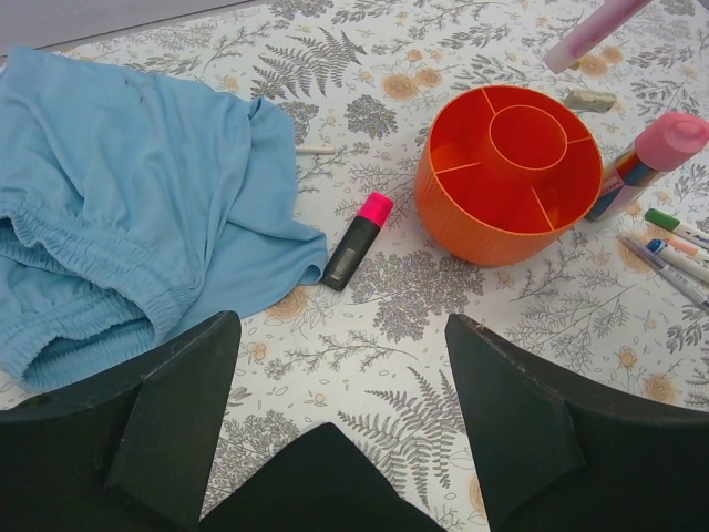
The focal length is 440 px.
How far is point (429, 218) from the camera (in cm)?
38.8
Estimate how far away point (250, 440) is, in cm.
34.4
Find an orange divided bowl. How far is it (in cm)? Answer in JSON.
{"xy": [507, 176], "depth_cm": 34.5}
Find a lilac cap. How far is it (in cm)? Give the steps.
Location: (678, 135)
Edge pixels: (658, 119), (687, 160)
Apparent size = √((687 - 658)² + (160 - 119)²) = 50 px
True size ≈ 4.1 cm
Distance from the camera = focal length · true size / apparent size = 440 · 4.1 / 50 = 36.1 cm
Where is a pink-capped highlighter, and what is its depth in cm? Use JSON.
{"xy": [372, 215], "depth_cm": 41.5}
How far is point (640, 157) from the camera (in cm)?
37.3
